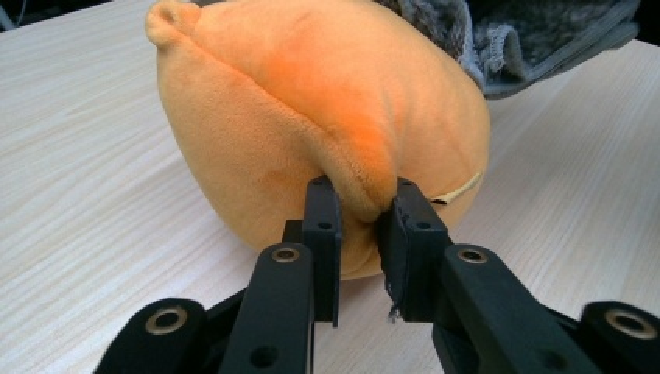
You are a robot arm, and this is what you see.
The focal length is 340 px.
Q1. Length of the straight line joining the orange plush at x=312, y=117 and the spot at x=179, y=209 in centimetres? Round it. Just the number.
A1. 12

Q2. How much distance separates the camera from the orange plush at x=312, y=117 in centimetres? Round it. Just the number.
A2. 10

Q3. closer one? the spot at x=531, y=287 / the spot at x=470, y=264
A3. spot at x=470, y=264

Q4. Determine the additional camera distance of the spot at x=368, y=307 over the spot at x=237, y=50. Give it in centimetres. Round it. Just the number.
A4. 3

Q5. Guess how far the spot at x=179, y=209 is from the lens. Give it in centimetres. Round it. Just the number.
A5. 19

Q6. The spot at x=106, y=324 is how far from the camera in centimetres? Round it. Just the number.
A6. 15

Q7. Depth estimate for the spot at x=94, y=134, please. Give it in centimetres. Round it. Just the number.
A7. 23

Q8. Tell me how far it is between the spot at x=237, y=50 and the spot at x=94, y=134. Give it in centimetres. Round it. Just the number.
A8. 16

